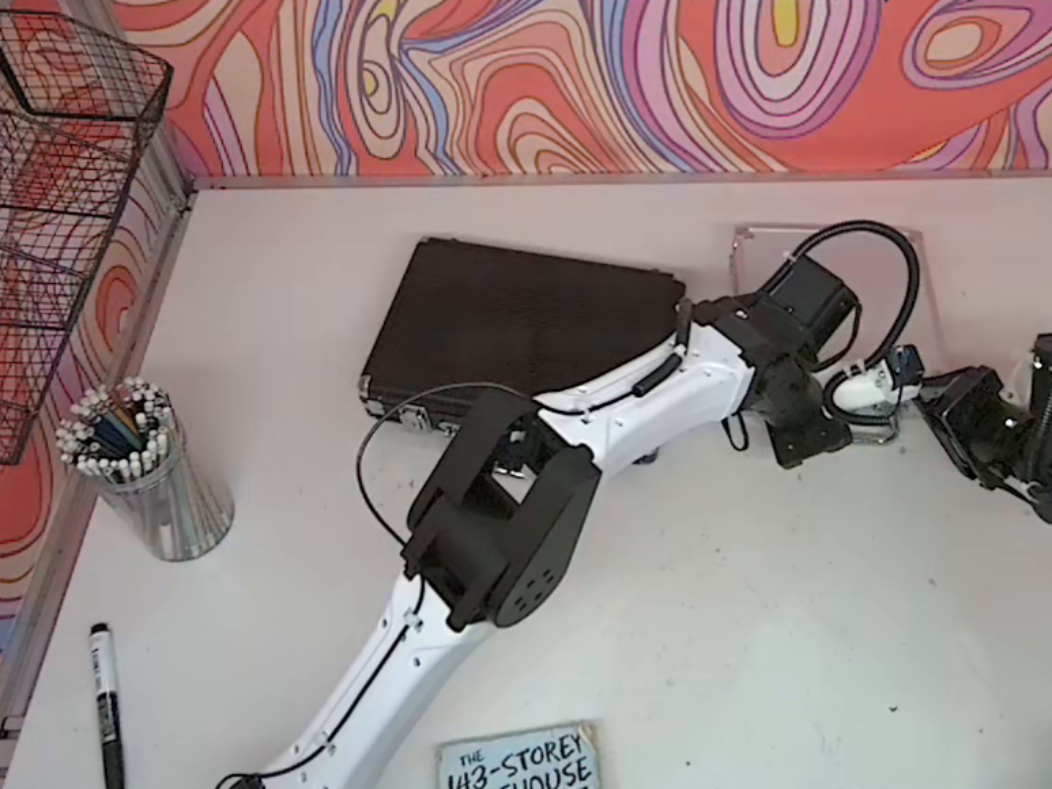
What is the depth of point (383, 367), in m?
0.977
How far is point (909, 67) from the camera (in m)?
1.150
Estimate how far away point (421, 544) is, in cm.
62.5
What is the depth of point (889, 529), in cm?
93.6
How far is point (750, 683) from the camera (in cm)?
84.8
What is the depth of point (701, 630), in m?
0.881
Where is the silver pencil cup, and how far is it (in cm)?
(139, 457), 79.0 cm
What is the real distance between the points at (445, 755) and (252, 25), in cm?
76.4
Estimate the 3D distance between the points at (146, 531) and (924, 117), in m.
0.949
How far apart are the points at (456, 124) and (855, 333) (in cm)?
57.9
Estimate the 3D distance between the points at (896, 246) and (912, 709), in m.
0.387
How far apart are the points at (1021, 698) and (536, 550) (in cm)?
51.1
